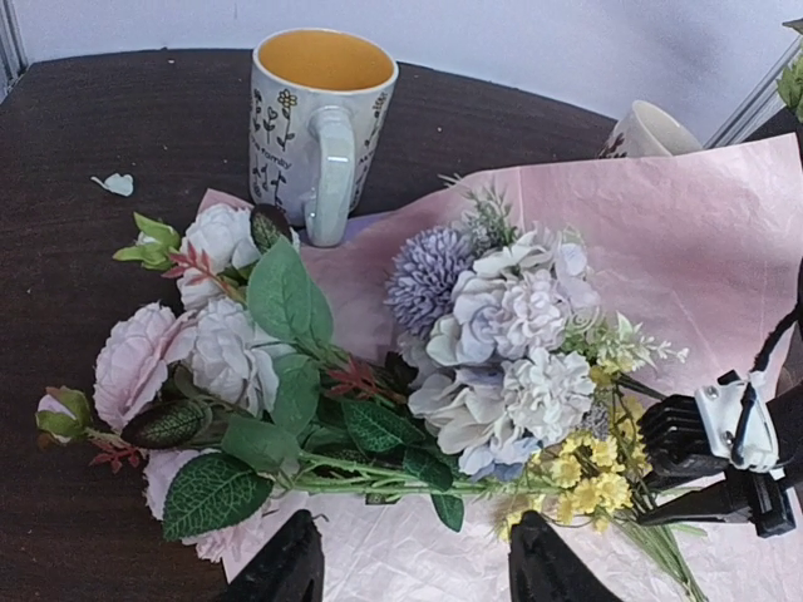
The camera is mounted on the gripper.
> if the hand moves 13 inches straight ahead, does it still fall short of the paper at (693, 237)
No
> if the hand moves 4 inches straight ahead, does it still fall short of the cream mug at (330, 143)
Yes
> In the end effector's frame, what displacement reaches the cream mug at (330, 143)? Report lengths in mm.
It's 44 millimetres left, 83 millimetres up and 154 millimetres forward.
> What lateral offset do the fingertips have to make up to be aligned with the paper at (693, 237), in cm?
Approximately 23 centimetres right.
